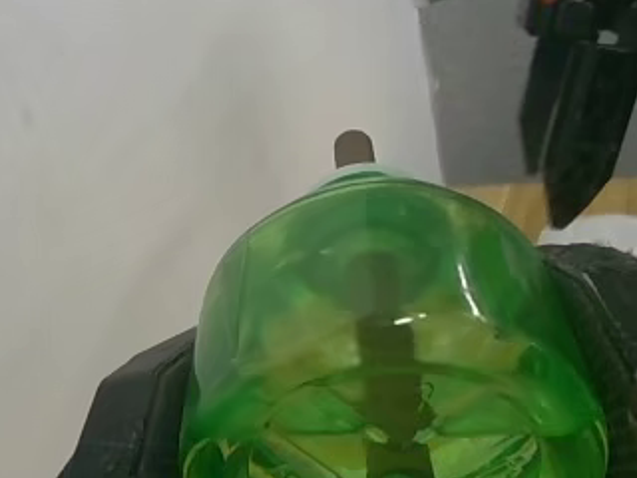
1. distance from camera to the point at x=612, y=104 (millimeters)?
About 316 millimeters.
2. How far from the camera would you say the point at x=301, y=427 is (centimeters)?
About 7.9 centimeters.
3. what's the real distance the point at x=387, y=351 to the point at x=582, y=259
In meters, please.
About 0.030 meters.
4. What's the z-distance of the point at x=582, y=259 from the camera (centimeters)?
About 9.0 centimeters.
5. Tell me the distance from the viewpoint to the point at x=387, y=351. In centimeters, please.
About 7.3 centimeters.
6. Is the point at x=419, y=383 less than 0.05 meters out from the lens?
No.
